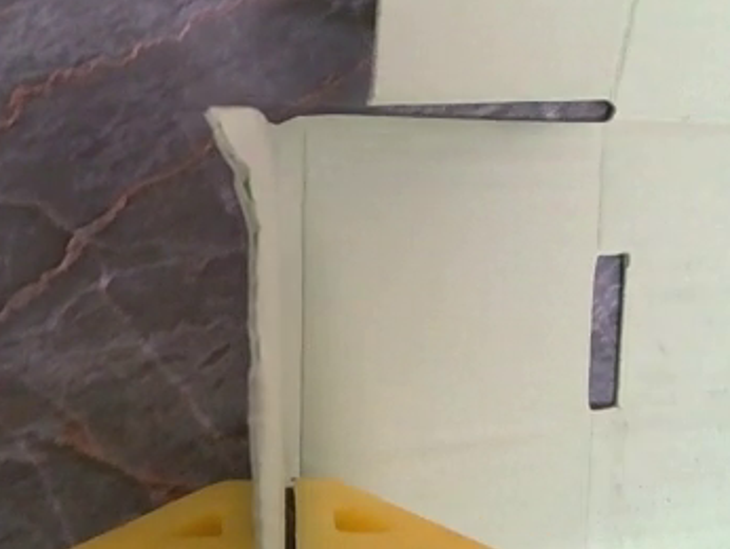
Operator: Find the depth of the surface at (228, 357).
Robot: approx. 9.5 cm
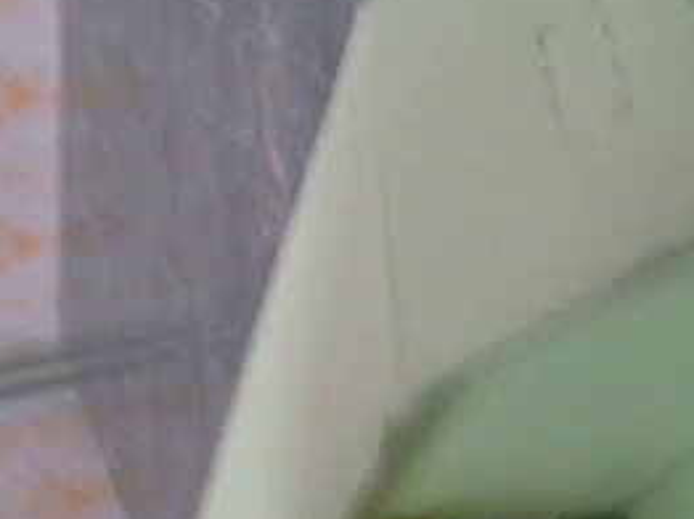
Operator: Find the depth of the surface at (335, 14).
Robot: approx. 32.3 cm
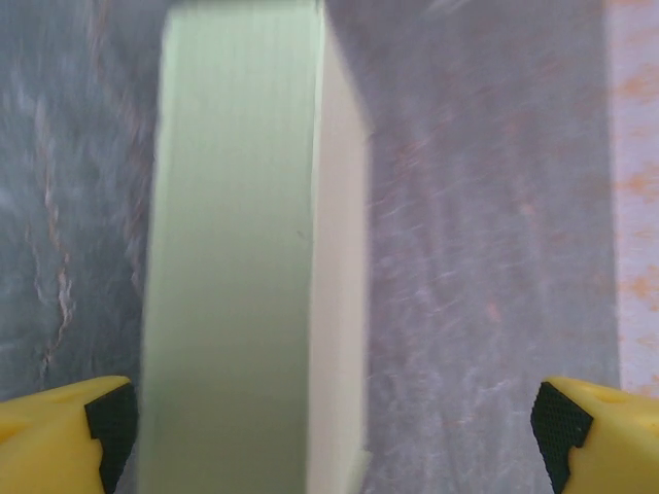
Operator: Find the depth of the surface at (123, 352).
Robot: approx. 14.8 cm
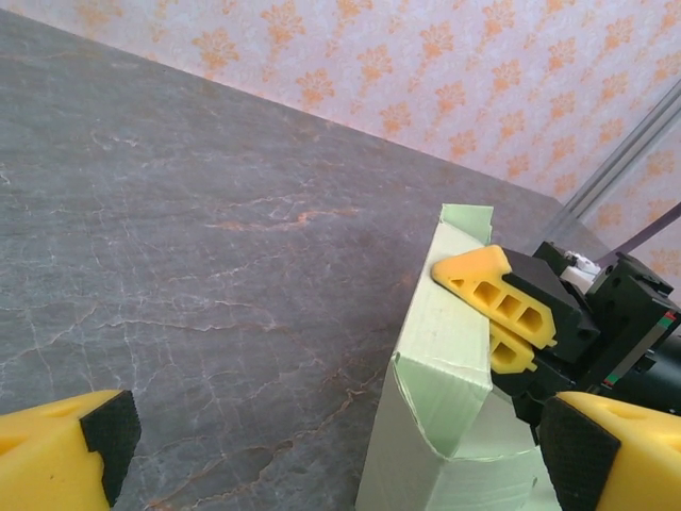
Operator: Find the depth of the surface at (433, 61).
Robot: approx. 62.1 cm
